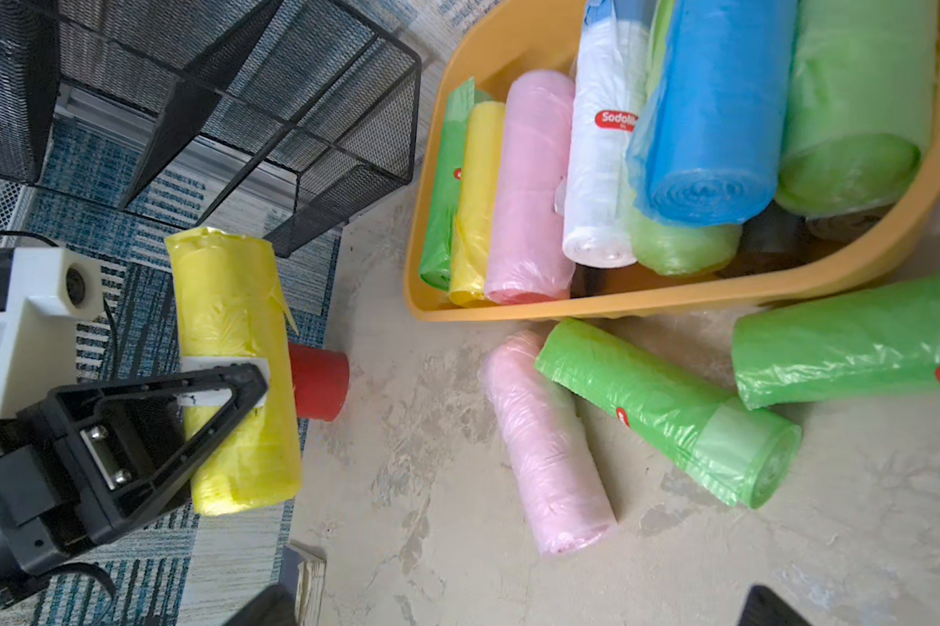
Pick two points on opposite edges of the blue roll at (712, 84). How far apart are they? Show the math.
True span ≈ 4.3 cm
Edge pixels: (663, 78), (786, 94)
Span in pixels = √((786 - 663)² + (94 - 78)²) = 124 px
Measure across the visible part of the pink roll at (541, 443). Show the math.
True span ≈ 5.1 cm
Edge pixels: (509, 454), (583, 429)
Span in pixels = √((583 - 509)² + (454 - 429)²) = 78 px
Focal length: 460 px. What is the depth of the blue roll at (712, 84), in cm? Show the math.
Depth = focal length · true span / span in pixels = 460 · 4.3 / 124 = 16.0 cm
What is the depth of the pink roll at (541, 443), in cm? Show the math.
Depth = focal length · true span / span in pixels = 460 · 5.1 / 78 = 30.1 cm
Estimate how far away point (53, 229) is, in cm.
56.5
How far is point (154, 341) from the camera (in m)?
0.627
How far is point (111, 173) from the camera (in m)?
0.606
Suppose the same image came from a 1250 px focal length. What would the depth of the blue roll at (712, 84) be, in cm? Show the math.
Depth = focal length · true span / span in pixels = 1250 · 4.3 / 124 = 43.3 cm
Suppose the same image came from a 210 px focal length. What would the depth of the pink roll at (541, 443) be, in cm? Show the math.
Depth = focal length · true span / span in pixels = 210 · 5.1 / 78 = 13.7 cm
